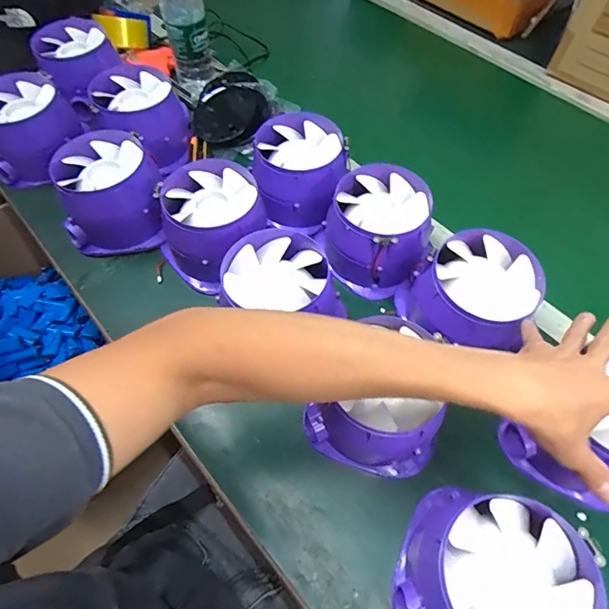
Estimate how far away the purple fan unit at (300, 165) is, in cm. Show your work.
Endpoints: (307, 111), (307, 233)
Actual span: about 16.6 cm
Span in pixels = 233 - 111 = 122 px
Focal length: about 440 px
Depth = focal length * actual span / span in pixels = 440 * 16.6 / 122 = 59.9 cm
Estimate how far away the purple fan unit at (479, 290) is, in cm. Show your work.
Endpoints: (401, 288), (520, 348)
Actual span: about 15.1 cm
Span in pixels = sqrt((520 - 401)^2 + (348 - 288)^2) = 133 px
Depth = focal length * actual span / span in pixels = 440 * 15.1 / 133 = 50.0 cm
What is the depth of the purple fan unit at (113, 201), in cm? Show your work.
Endpoints: (106, 129), (106, 255)
Actual span: about 16.7 cm
Span in pixels = 255 - 129 = 126 px
Depth = focal length * actual span / span in pixels = 440 * 16.7 / 126 = 58.3 cm
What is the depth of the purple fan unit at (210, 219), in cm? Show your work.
Endpoints: (212, 158), (212, 296)
Actual span: about 17.3 cm
Span in pixels = 296 - 158 = 138 px
Depth = focal length * actual span / span in pixels = 440 * 17.3 / 138 = 55.2 cm
